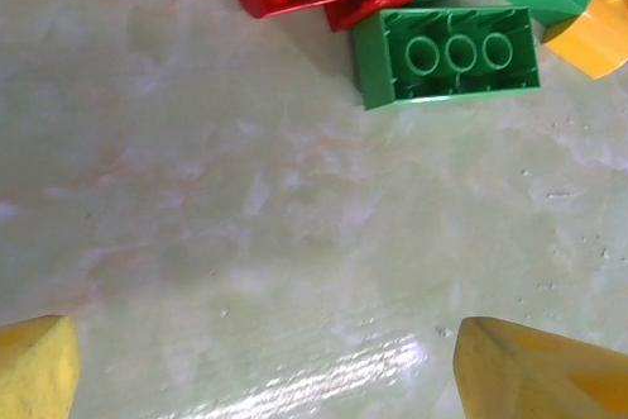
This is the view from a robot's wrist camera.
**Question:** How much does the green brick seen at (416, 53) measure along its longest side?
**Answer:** 6.7 centimeters

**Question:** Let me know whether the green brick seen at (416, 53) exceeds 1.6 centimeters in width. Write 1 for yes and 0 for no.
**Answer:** 1

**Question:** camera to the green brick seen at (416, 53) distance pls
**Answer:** 17.4 centimeters

